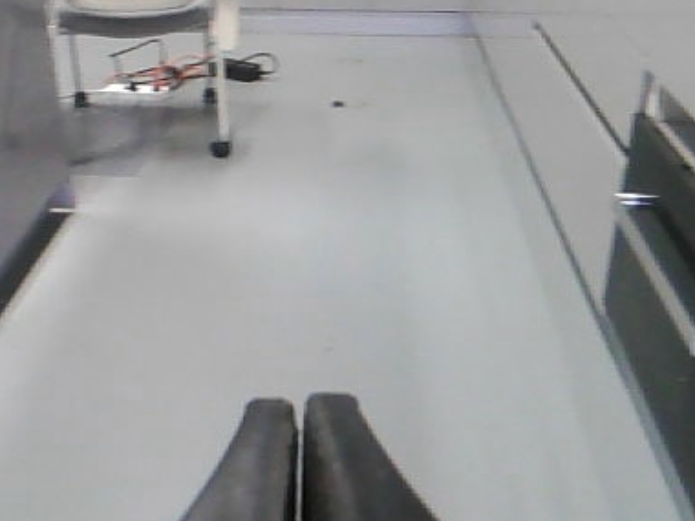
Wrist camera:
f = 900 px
Looking at this photo, what's the depth of the point at column 346, row 282? Give it in m. Leave out the unit.
=> 1.99
Looking at this photo, what's the depth of the point at column 529, row 50? Give it in m. Leave out the unit.
=> 2.54
Looking at this photo, what's the depth of the point at column 85, row 119? Give it in m. Leave out the unit.
=> 2.88
Looking at this photo, what's the depth of the point at column 251, row 97? Give it in m. Leave out the unit.
=> 3.10
Looking at this photo, what's the depth of the point at column 191, row 105? Give it in m. Leave out the unit.
=> 3.02
Looking at this photo, what's the depth of the point at column 406, row 116? Give it in m. Leave out the unit.
=> 2.97
How far is the point at column 233, row 121 from me, looking through this camera? Give it in m. Leave out the unit.
=> 2.89
